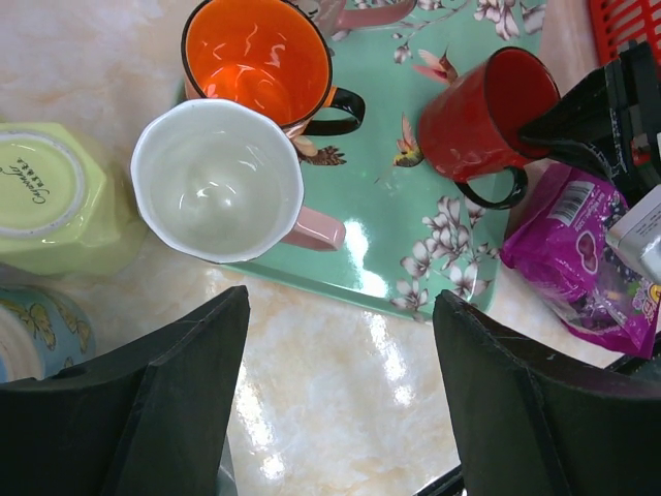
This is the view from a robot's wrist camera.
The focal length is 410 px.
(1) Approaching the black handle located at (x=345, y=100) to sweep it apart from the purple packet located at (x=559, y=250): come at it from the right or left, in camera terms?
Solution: Right.
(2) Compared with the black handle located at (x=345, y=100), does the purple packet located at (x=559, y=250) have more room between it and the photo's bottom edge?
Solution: No.
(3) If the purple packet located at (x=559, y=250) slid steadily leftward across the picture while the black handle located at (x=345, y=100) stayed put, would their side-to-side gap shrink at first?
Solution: Yes.
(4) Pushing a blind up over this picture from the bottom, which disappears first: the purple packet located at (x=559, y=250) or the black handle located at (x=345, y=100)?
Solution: The purple packet.
